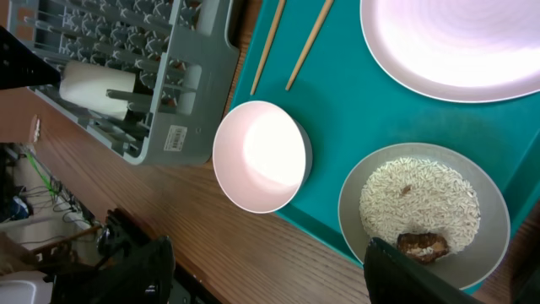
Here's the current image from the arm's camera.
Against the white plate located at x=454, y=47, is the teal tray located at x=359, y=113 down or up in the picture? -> down
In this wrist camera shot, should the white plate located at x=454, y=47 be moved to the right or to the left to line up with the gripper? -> left
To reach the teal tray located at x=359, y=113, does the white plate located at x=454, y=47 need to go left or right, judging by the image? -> left
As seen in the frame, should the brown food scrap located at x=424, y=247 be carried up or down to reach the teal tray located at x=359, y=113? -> up
